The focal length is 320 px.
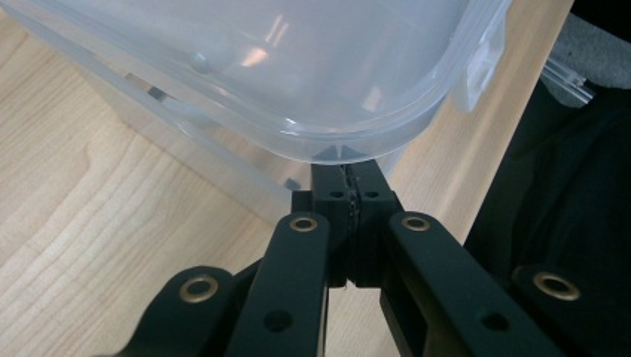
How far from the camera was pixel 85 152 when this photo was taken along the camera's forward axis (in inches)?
8.43

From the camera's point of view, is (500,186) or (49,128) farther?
(500,186)

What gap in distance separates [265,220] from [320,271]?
0.163 metres

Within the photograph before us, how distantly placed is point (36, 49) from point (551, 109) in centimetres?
47.5

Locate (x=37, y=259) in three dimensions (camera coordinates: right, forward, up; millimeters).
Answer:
(-166, 192, -49)

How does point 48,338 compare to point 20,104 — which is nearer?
point 48,338

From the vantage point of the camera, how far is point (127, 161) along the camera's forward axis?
0.217m

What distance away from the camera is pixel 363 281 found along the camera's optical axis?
0.287 feet

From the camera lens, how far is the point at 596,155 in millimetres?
281

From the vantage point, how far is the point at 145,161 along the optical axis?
21.9 cm

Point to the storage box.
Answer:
[298, 67]

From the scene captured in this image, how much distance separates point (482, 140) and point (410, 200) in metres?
0.089

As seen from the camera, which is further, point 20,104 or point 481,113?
point 481,113

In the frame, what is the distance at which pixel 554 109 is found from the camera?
35.3cm

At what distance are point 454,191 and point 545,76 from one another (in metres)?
1.239

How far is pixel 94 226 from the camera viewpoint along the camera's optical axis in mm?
202

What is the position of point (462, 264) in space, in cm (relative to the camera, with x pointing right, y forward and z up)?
(2.9, 6.3, -1.7)

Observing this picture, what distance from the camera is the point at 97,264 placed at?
0.196m
